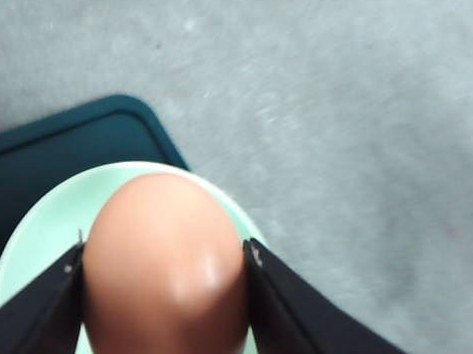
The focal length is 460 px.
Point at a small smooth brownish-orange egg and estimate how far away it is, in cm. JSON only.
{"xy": [164, 306], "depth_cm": 9.5}
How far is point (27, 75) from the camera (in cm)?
31.8
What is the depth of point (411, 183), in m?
0.38
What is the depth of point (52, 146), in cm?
29.4
